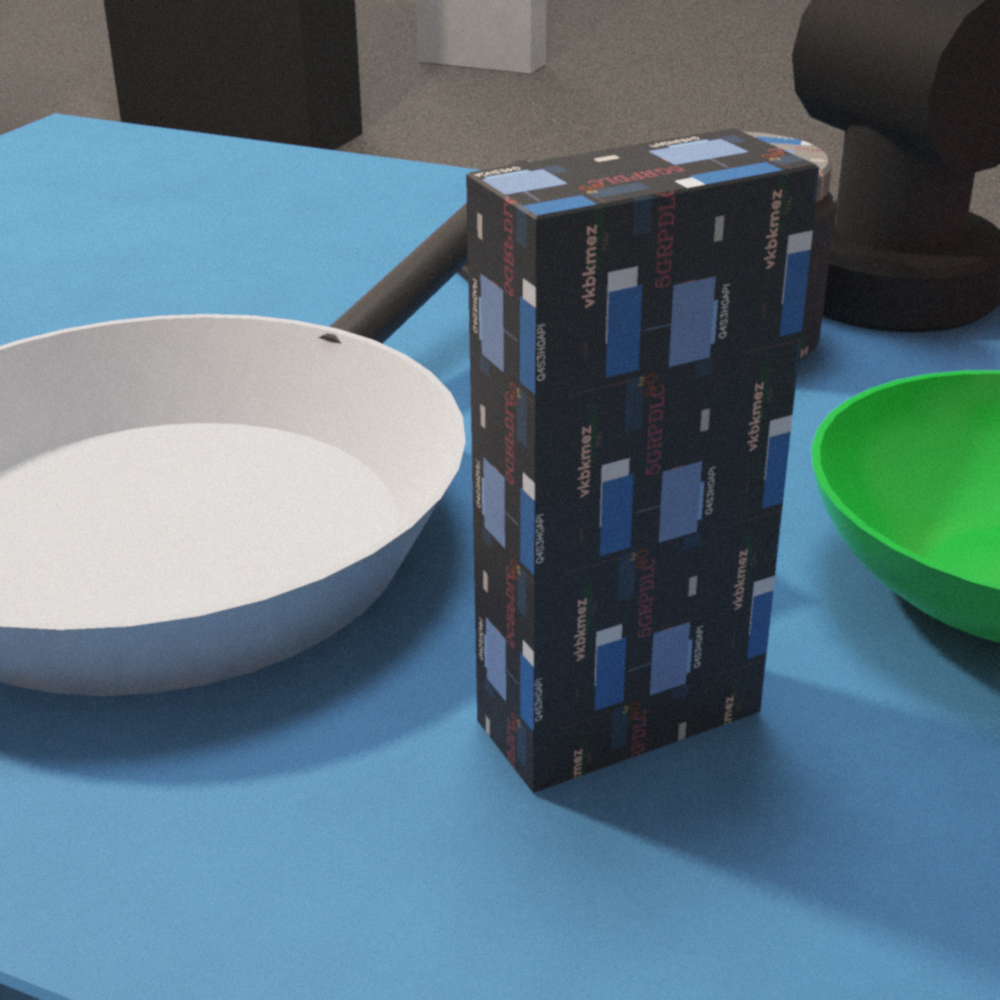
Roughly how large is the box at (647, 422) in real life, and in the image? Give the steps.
Real span ~ 18.8 cm
Opposite edges: (642, 143), (654, 749)
Apparent span = sqrt((654 - 642)**2 + (749 - 143)**2) = 606 px
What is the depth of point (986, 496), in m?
0.58
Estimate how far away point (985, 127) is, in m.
0.69
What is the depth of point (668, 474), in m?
0.41
